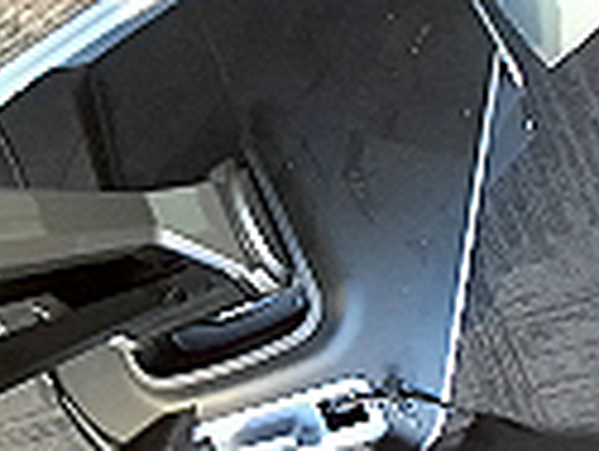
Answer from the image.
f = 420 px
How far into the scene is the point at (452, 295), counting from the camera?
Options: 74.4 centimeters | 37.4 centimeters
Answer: 37.4 centimeters
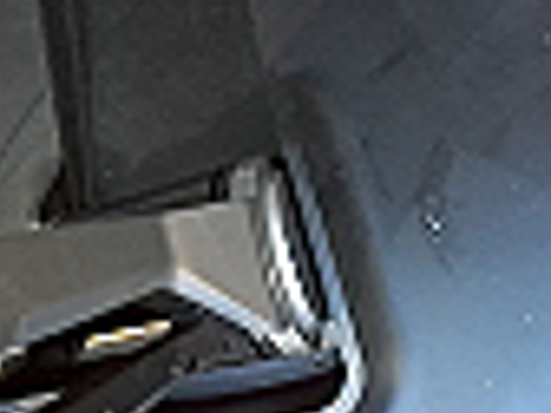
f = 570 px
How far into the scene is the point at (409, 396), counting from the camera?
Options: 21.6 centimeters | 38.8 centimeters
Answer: 38.8 centimeters
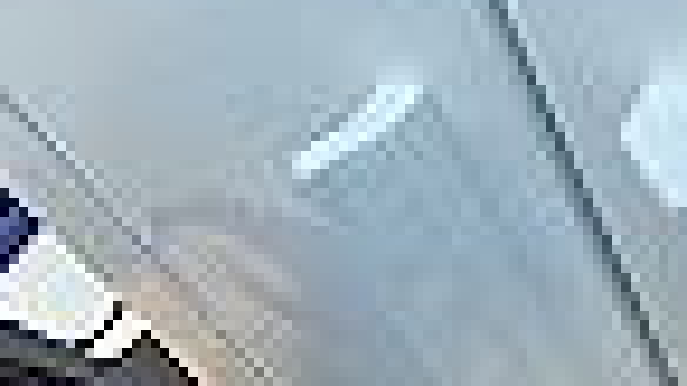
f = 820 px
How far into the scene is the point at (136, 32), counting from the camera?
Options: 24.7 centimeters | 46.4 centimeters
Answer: 24.7 centimeters
